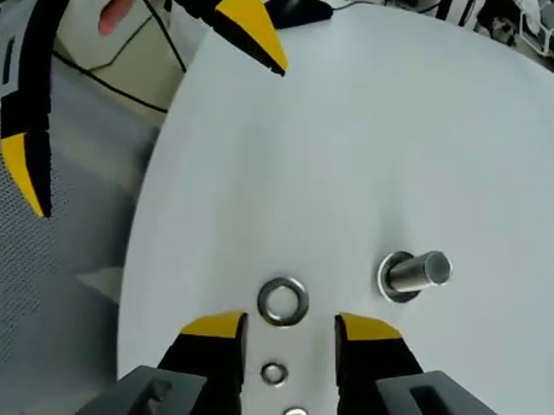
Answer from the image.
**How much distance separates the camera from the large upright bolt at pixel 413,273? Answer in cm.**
11.3cm

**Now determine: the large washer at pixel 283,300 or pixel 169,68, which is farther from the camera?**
Pixel 169,68

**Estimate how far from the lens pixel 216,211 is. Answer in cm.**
19.1cm

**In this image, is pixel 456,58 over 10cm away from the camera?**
Yes

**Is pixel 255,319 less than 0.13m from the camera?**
No

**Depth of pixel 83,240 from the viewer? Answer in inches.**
6.7in

